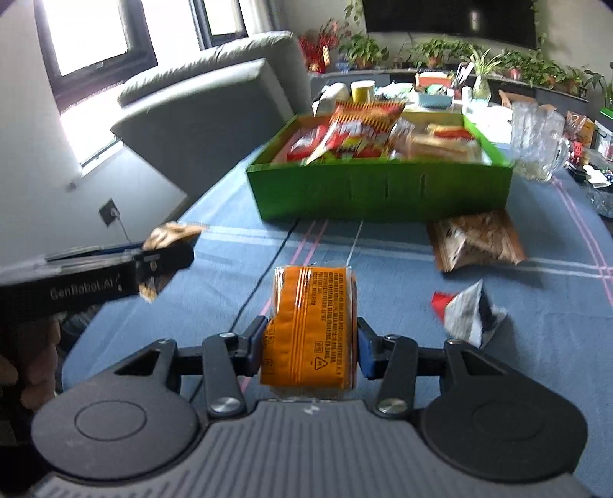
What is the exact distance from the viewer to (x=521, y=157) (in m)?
0.293

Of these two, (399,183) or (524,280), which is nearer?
(524,280)

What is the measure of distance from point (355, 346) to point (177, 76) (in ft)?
2.472

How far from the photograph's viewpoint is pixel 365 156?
26.3 centimetres

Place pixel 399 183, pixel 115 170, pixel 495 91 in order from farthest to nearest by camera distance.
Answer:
pixel 495 91
pixel 115 170
pixel 399 183

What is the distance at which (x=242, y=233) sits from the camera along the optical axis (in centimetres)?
31.0

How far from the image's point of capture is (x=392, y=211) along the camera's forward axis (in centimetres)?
26.8

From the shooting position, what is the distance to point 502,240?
20.8cm

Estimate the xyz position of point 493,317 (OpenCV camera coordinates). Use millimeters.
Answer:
(113, 38, 147)

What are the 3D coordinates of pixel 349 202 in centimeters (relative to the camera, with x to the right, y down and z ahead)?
(3.9, -5.3, 27.4)

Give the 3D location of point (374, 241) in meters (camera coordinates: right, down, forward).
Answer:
(0.060, -0.014, 0.262)

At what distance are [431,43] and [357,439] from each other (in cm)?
253.2

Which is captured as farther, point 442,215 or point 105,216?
point 105,216

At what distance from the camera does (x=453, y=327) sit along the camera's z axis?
0.159 meters

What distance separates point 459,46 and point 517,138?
218.1 cm

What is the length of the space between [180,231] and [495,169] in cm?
26.1

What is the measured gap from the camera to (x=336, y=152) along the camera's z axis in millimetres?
272

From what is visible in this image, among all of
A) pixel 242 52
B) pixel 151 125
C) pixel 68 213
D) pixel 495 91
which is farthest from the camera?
pixel 495 91

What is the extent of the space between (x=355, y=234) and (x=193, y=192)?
0.857 metres

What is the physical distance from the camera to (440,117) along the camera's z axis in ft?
1.174

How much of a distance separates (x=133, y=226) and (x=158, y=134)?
57.5 cm

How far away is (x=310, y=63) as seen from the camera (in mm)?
2002

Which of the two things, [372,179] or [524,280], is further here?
[372,179]
